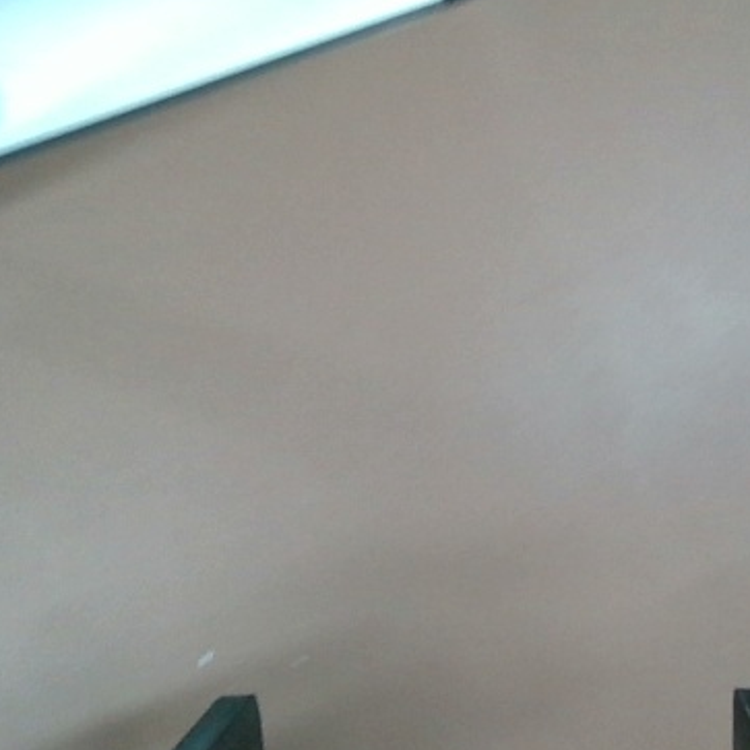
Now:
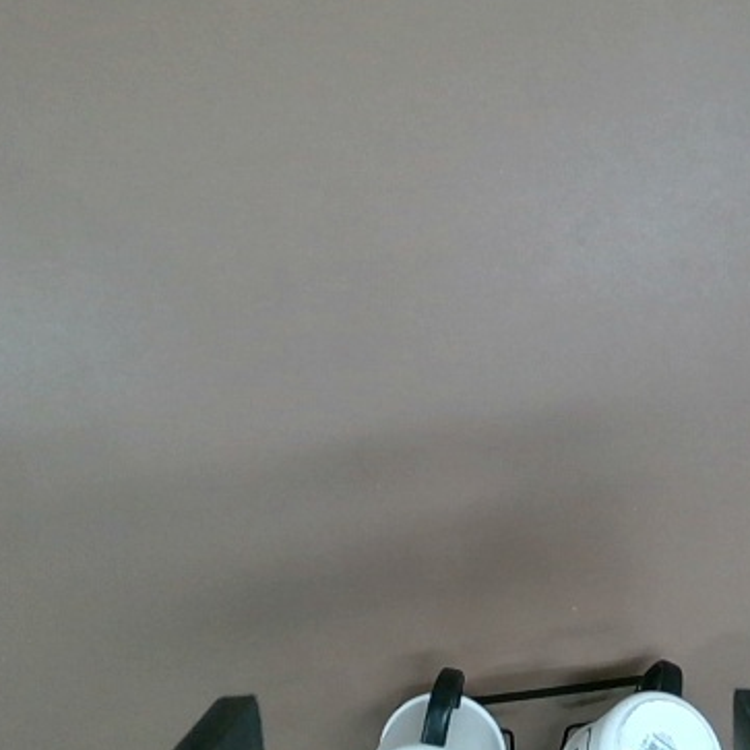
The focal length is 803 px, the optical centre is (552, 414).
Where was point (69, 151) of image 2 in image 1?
[356, 322]
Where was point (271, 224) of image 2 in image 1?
[590, 356]
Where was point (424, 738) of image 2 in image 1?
out of view
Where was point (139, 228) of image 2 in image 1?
[444, 389]
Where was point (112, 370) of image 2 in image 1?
[433, 554]
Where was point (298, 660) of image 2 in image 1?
out of view
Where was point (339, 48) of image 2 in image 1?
[633, 162]
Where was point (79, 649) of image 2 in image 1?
out of view
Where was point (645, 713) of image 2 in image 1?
out of view
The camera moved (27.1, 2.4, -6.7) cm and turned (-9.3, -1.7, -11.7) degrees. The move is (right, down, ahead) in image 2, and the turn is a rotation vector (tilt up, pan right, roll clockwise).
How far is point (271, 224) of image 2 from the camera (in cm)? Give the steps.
Same point in image 1: (590, 356)
Lens distortion: small
Corrected for the turn = (590, 356) rotated by (9.3, 1.7, 11.7) degrees = (640, 235)
Disparity in x = 640 - 271 = 369 px
Pixels from centre = 640 - 552 = 88 px
Depth = (focal length * move right - pixels from centre * move ahead) / disparity = (803 * 27.1 - 88 * (-6.7)) / 369 = (21761.3 - (-589.6)) / 369 = 22350.9 / 369 = 60.6 cm
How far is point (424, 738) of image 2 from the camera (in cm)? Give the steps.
Same point in image 1: out of view, so can't triangulate
Estimated depth: about 52.8 cm
